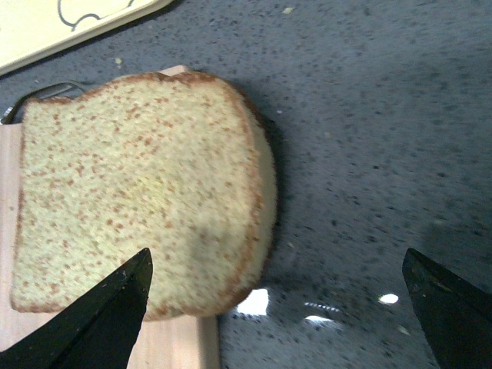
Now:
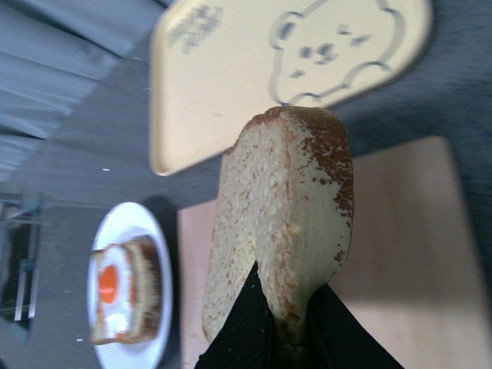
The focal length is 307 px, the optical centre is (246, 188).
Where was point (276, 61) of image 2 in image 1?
out of view
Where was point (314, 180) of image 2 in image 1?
moved
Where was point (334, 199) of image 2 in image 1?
moved
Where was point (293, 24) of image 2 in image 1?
out of view
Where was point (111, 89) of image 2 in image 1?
out of view
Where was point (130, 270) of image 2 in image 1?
out of view
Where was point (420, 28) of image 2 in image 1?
out of view
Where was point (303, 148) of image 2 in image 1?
moved
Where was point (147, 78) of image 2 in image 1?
out of view
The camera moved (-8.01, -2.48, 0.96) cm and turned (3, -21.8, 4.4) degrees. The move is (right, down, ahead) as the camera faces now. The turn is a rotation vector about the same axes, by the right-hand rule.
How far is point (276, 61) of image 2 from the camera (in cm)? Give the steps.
Same point in image 1: out of view, so can't triangulate
Estimated depth: about 25.4 cm
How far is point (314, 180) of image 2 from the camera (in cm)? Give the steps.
Same point in image 1: it moved, so can't triangulate
Estimated depth: about 7.2 cm
